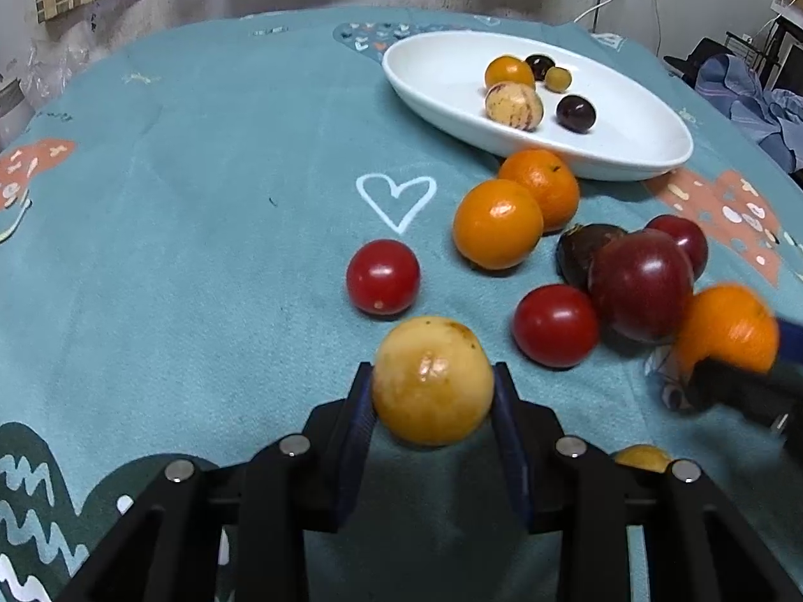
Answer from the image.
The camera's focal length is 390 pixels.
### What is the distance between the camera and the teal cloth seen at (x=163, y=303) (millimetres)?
140 mm.

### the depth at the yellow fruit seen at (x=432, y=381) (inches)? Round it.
4 in.

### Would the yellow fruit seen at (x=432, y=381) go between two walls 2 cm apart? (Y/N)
N.

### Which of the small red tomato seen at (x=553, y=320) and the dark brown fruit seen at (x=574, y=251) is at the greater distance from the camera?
The dark brown fruit.

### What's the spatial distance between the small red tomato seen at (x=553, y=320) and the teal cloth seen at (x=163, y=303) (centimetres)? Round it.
16 cm.

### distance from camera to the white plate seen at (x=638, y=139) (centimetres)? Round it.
29 cm.

